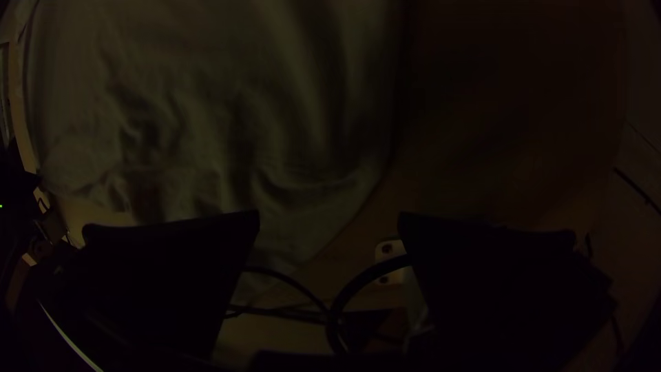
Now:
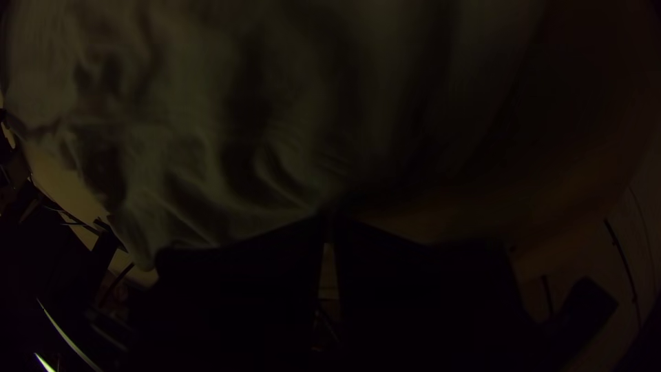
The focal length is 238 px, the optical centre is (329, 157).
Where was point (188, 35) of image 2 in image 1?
[200, 107]
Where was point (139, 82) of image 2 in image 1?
[173, 139]
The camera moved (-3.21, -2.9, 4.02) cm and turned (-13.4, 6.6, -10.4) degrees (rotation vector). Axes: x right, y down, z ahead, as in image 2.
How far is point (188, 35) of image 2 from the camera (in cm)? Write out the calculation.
In image 1: (200, 107)
Lens distortion: too large to triangulate
Depth ≈ 6.1 cm
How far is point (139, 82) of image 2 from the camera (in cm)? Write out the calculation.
In image 1: (173, 139)
Lens distortion: too large to triangulate
Depth ≈ 7.1 cm
